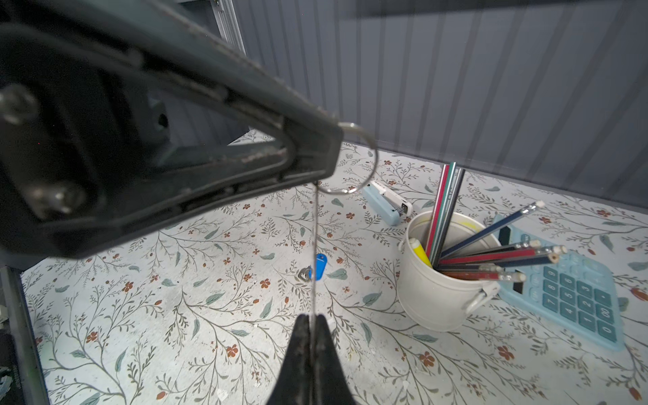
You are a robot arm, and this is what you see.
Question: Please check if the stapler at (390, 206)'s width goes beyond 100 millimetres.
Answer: No.

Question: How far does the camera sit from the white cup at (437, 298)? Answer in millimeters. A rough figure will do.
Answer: 252

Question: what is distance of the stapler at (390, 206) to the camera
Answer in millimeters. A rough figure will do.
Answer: 422

